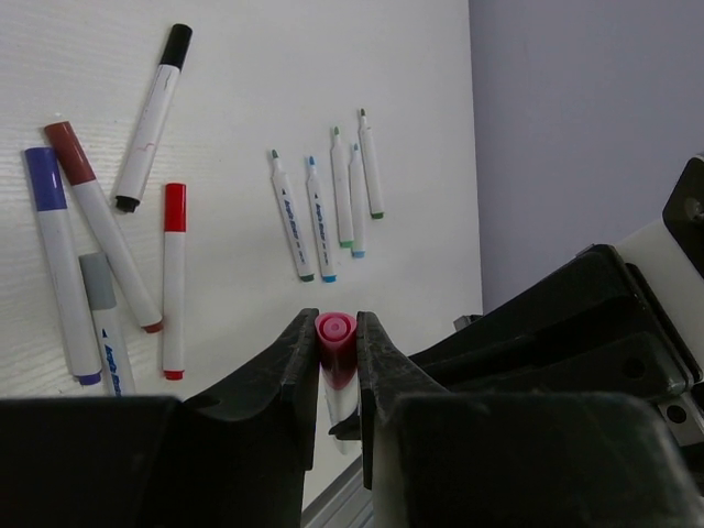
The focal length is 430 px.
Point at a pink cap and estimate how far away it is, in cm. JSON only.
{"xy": [336, 327], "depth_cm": 12.6}
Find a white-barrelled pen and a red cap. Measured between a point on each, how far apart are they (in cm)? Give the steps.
White-barrelled pen: pixel (314, 182), depth ≈ 36.7 cm
Red cap: pixel (174, 209), depth ≈ 26.2 cm
Offset across the image ≈ 8.5 cm
Depth offset = 36.7 - 26.2 = 10.5 cm
Total distance = √(offset across the image² + depth offset²) = √(8.5² + 10.5²) = 13.5 cm
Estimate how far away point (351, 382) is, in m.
0.14
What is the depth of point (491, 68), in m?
0.71
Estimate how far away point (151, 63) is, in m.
0.25
